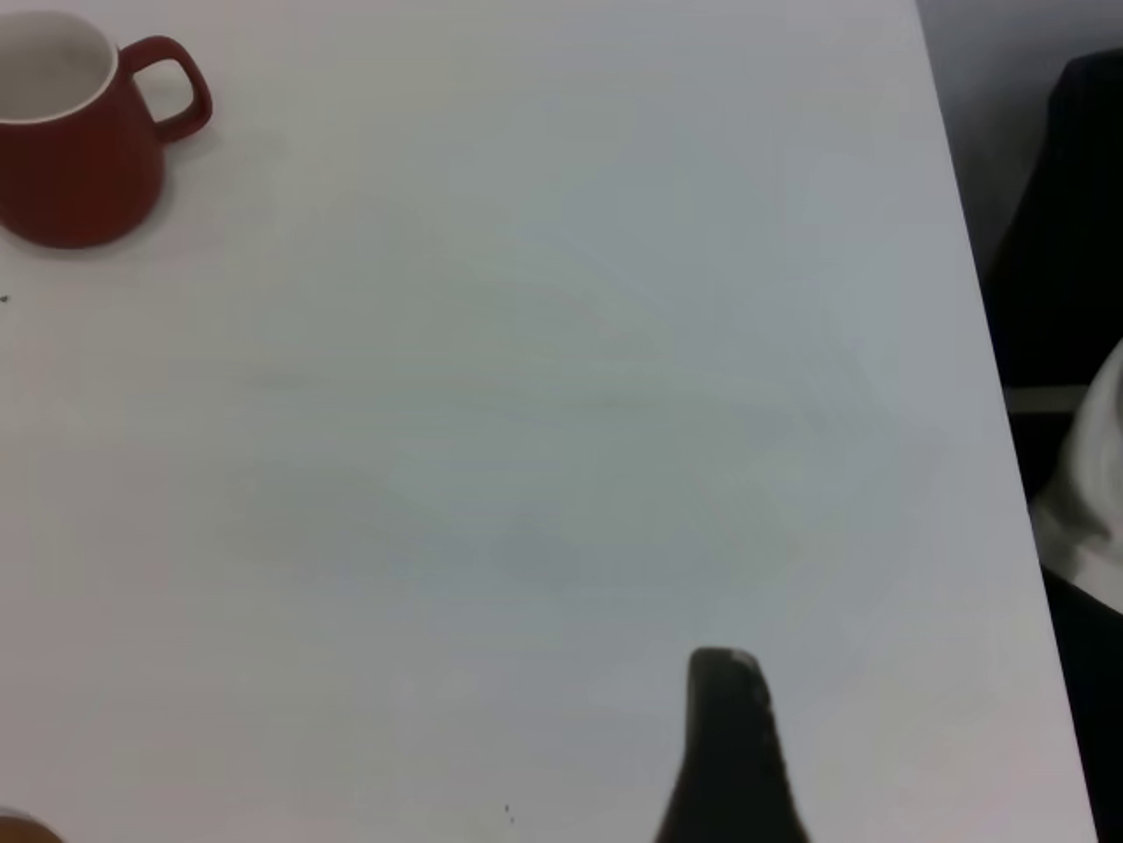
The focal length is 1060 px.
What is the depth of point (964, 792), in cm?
46.0
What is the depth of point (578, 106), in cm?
64.6
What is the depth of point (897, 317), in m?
0.59
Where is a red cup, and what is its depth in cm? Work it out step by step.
Position in the image: (83, 141)
Opposite edges: (106, 37), (106, 241)
Span in pixels = 241 - 37 = 204 px
Physical span ≈ 10.1 cm
Depth = focal length × physical span / span in pixels = 1060 × 10.1 / 204 = 52.5 cm
